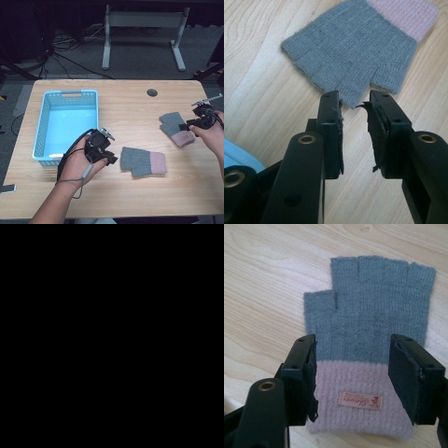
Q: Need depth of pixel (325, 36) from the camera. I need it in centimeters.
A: 19.7 cm
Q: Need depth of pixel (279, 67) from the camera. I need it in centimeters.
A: 18.8 cm
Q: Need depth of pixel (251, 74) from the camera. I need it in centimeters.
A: 18.2 cm
